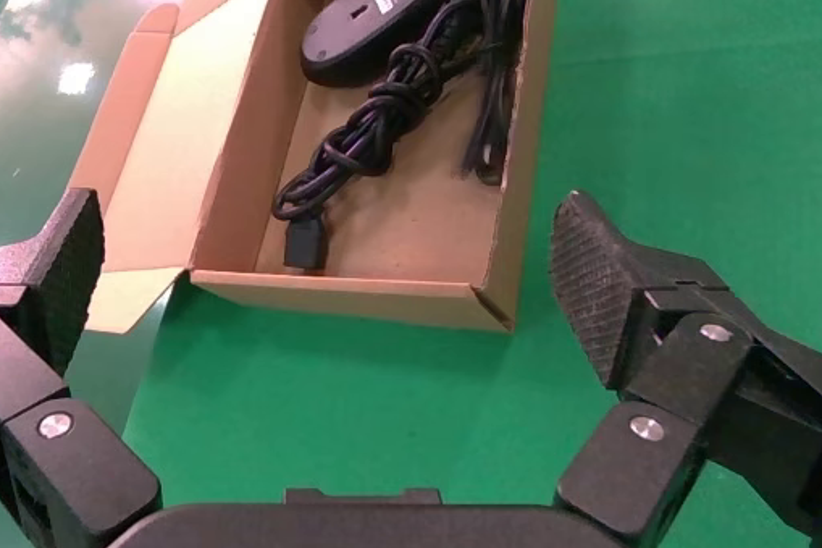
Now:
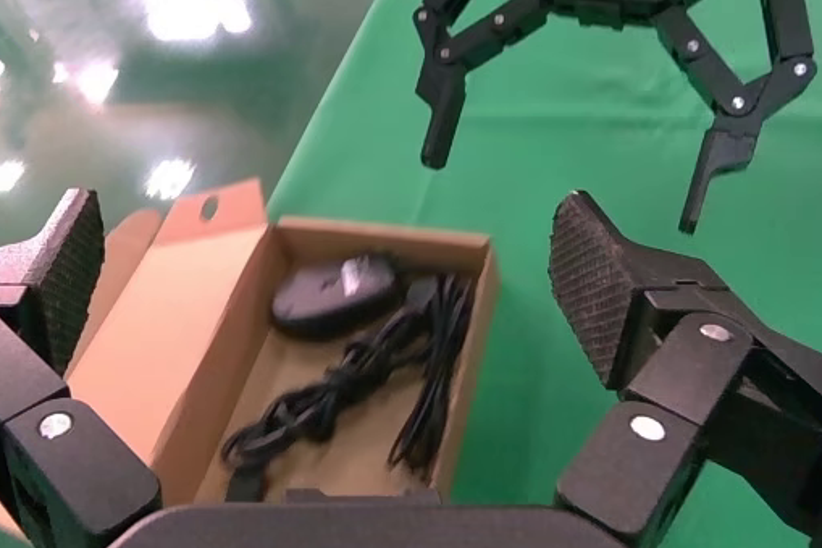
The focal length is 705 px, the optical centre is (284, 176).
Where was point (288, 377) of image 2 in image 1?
[334, 121]
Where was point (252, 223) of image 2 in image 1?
out of view
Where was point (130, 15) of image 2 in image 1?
out of view
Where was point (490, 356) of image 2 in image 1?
[559, 36]
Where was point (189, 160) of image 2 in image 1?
out of view
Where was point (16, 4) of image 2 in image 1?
out of view
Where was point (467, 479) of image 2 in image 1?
[550, 171]
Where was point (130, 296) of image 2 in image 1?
[160, 92]
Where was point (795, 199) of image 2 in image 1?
out of view
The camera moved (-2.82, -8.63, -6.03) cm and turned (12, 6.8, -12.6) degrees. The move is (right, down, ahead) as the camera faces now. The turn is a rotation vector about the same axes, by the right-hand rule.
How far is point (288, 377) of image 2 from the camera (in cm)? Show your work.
Same point in image 1: (334, 121)
Lens distortion: small
With the camera's turn undone = (334, 121) rotated by (-12, -6.8, 12.6) degrees = (245, 271)
Disparity in y = 271 - 377 = -106 px
Pixels from centre = 271 - 176 = 95 px
Depth = (focal length * move down - pixels from centre * move ahead) / disparity = (705 * (-8.63) - 95 * (-6.03)) / (-106) = (-6084.15 - (-572.85)) / (-106) = -5511.3 / (-106) = 52.0 cm
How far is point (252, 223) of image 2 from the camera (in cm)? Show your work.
Same point in image 1: out of view, so can't triangulate
Depth by eye: about 59.0 cm
